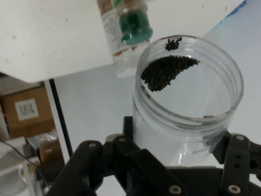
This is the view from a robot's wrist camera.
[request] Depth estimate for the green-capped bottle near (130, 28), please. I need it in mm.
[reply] The camera is 258 millimeters from the green-capped bottle near (130, 28).
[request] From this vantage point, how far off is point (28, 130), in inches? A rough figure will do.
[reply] Point (28, 130) sits about 51 inches away.
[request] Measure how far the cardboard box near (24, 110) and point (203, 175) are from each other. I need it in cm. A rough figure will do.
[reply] Close to 130 centimeters.
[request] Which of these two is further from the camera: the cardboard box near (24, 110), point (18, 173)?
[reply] Looks like point (18, 173).
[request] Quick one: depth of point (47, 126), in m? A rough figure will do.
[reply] Point (47, 126) sits about 1.29 meters away.
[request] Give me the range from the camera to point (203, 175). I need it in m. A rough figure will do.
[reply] Somewhere near 0.11 meters.
